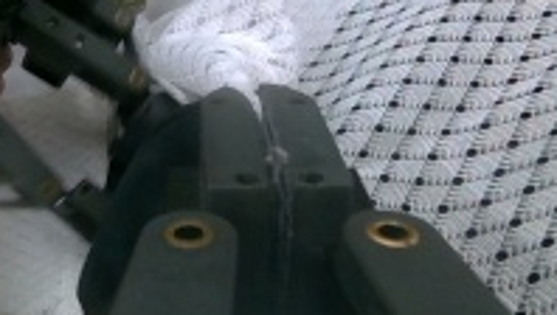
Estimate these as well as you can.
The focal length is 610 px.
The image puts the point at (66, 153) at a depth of 0.251 meters.
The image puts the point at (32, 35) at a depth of 0.190 meters.
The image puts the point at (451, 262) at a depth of 0.070 meters.
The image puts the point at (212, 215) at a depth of 0.083 meters.
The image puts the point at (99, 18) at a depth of 0.203 meters.
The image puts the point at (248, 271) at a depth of 0.083 meters.
